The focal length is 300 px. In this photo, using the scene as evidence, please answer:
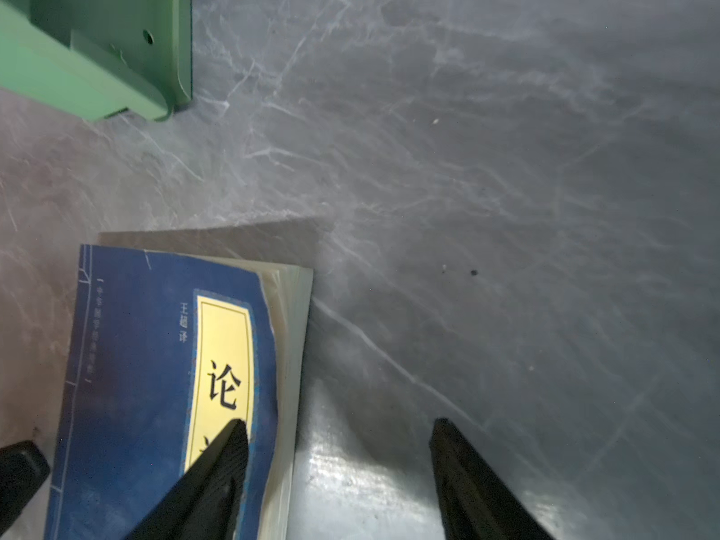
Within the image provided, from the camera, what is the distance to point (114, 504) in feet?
0.434

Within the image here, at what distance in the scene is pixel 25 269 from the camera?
178 mm

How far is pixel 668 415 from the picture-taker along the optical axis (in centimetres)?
9.7

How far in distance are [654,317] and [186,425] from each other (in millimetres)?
169

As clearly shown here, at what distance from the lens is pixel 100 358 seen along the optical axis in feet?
0.459

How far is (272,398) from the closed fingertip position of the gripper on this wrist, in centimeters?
3.0

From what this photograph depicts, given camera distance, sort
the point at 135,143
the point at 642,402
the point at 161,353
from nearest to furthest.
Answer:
the point at 642,402 < the point at 161,353 < the point at 135,143

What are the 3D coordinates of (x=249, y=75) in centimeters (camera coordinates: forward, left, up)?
(14.2, 5.4, 8.8)

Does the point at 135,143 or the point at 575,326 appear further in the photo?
the point at 135,143

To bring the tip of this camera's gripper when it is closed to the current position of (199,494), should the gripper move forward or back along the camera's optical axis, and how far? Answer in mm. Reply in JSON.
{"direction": "back", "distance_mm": 31}

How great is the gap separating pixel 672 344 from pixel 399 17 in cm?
14.3

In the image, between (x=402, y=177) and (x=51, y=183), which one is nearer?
(x=402, y=177)

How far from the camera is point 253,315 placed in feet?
0.357

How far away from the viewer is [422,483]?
112 millimetres

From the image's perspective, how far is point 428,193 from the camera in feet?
0.385

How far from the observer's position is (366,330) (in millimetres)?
120

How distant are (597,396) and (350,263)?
0.091m

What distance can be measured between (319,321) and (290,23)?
13.0 cm

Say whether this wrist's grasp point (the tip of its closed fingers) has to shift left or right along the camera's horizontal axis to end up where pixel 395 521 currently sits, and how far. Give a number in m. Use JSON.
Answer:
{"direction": "right", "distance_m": 0.019}

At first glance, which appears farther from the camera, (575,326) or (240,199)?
(240,199)

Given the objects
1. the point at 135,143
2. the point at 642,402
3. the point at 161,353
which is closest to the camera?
the point at 642,402

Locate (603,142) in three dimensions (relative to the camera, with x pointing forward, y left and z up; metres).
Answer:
(0.104, -0.079, 0.039)

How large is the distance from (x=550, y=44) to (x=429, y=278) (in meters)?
0.087

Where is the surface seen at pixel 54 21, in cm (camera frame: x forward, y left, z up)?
(9.6, 10.6, 8.1)

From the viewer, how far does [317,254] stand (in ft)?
0.418

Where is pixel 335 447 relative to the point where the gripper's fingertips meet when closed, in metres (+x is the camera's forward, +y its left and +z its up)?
(0.025, 0.004, -0.017)
